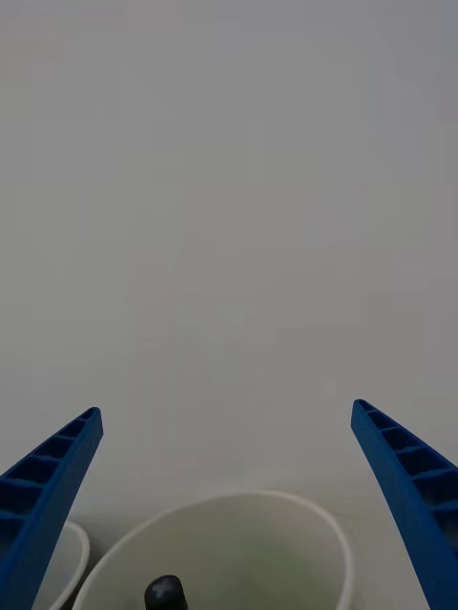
Kindly provide the distance between the point at column 280, row 405 and the point at column 240, row 355. (in inches) Number only.

2.4

Could you estimate how far the point at column 306, row 369 is from the camera? (in inches) Number only.

13.6

What's the distance to the point at column 181, row 306 from the camera position? (in inches) Number only.

13.9

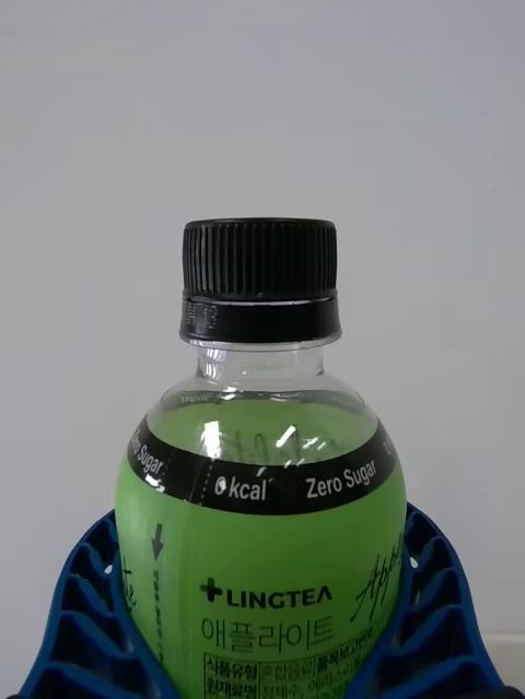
Kindly provide the distance between the point at column 100, row 475 and the point at column 434, row 342. (in inches) Number only.

11.8

Could you estimate how far the point at column 468, row 47 is from the camera? (in inches) Number only.

13.2

What's the distance to the point at column 208, row 164 from the camera position? (in inches) Number only.

14.0

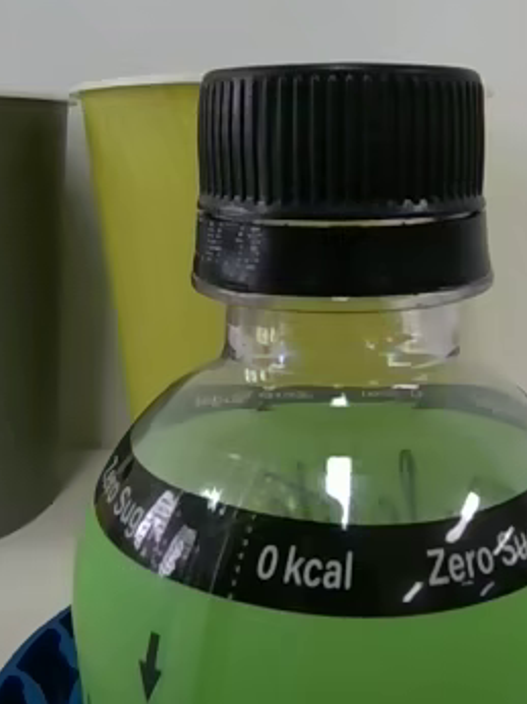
Kindly provide the distance between the point at column 300, row 182 and the point at column 495, row 145. (in inches) Number only.

16.5

Could you estimate how far the point at column 383, row 696 is from the camera? (in inches) Number only.

3.3

What's the distance to the point at column 495, row 145 from the camera position? (in inches) Number only.

18.6

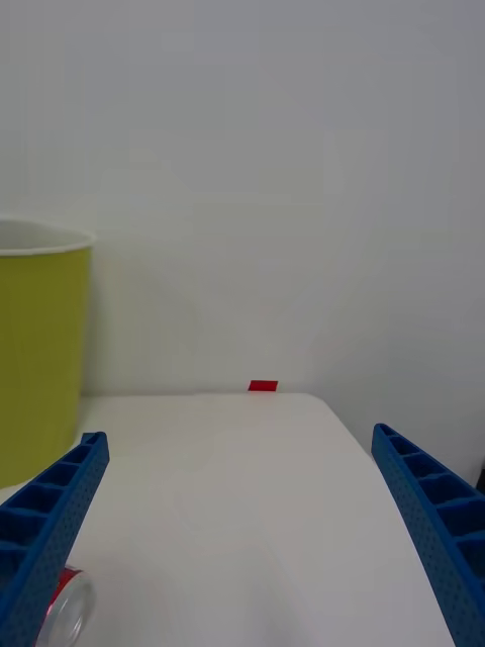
Kindly provide the distance between the point at column 256, row 11 and the point at column 20, row 150. (in inches) Number only.

11.3

Could you estimate how far the point at column 256, row 11 is from the camera? (in inches) Number only.

16.4

What's the distance to the point at column 291, row 559 from the camera position? (in inches) Number only.

13.3

